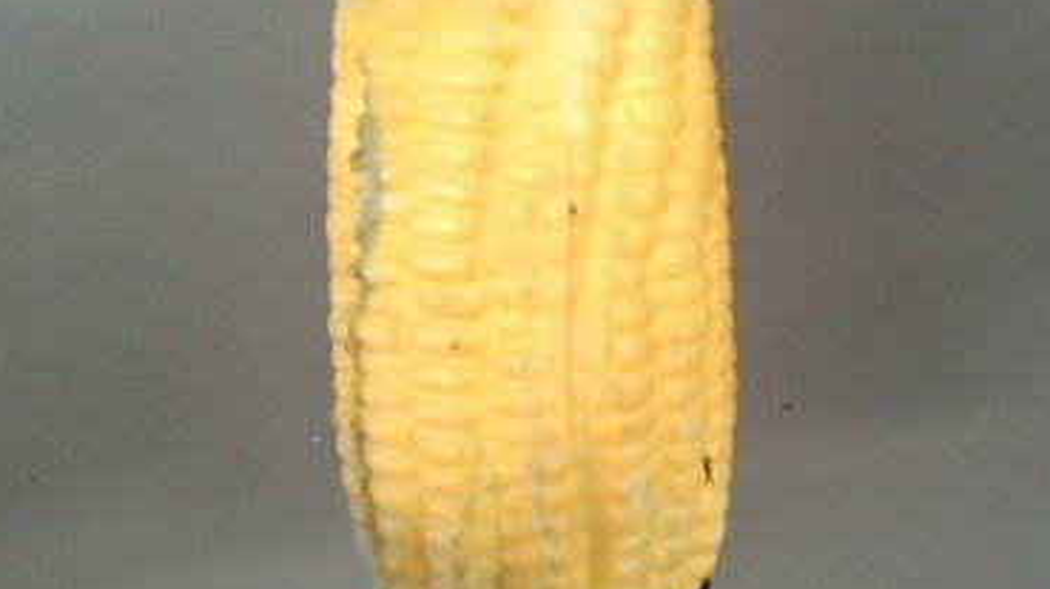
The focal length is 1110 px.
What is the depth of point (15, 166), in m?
0.274
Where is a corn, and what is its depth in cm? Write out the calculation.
Position in the image: (525, 155)
Edges: (333, 372), (733, 356)
Size in pixels = √((733 - 333)² + (372 - 356)²) = 400 px
Real size ≈ 4.5 cm
Distance from the camera = focal length × real size / size in pixels = 1110 × 4.5 / 400 = 12.5 cm
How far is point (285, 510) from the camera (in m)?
0.321
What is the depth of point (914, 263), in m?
0.302
